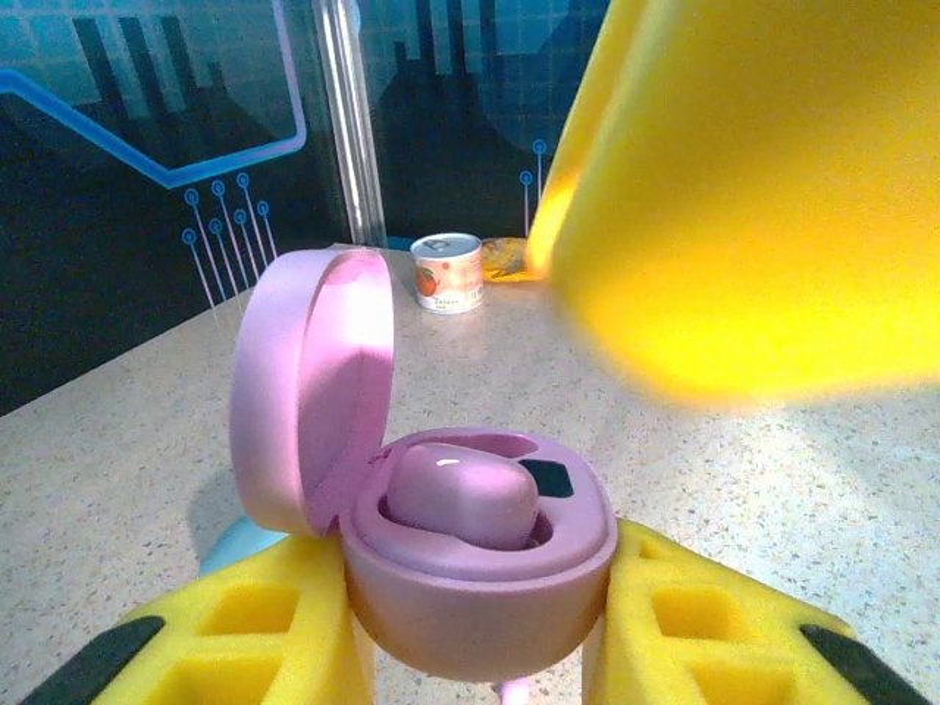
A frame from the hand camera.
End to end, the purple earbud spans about 2.0 cm.
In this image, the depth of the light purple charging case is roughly 6.5 cm.
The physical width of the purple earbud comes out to 1.2 cm.
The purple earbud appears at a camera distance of 7.3 cm.
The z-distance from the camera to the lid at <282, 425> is 6.2 cm.
